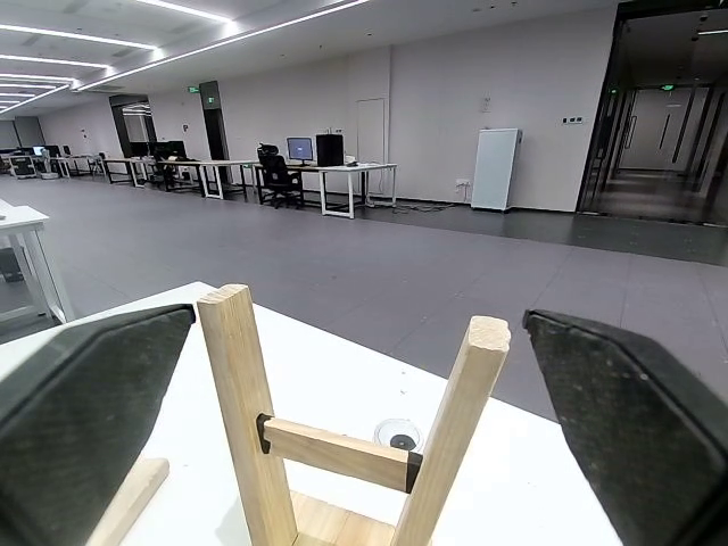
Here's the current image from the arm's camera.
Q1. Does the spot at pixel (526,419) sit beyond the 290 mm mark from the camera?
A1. yep

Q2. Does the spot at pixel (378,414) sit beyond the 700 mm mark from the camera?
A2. nope

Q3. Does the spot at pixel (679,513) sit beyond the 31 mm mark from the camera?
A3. yep

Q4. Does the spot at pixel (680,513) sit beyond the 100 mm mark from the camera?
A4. nope

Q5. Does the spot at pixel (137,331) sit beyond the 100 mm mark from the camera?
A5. nope

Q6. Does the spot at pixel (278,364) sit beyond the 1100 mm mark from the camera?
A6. nope

